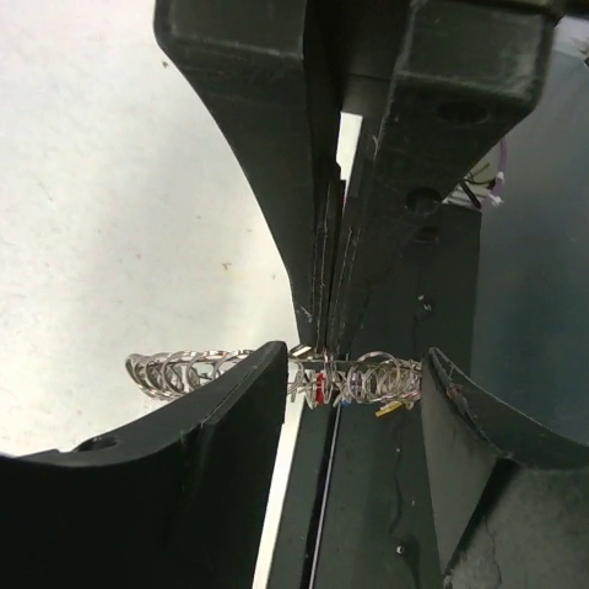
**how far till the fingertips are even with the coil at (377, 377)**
The coil at (377, 377): 15 mm.

